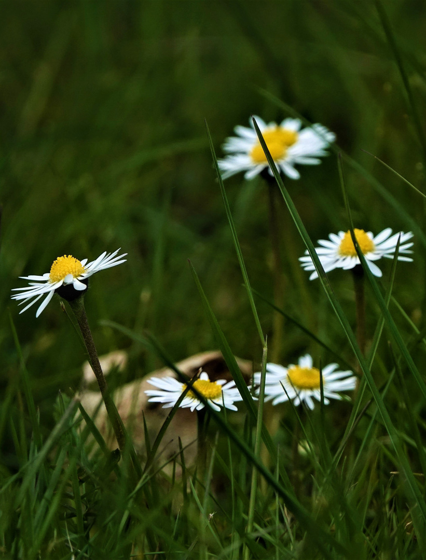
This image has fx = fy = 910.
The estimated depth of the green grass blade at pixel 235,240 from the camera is 0.15m.
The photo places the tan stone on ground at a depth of 0.19m.
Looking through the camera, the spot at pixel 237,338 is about 0.22m away.
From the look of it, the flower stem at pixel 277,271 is 0.19m from the camera.
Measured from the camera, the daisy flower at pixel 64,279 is 0.14m away.
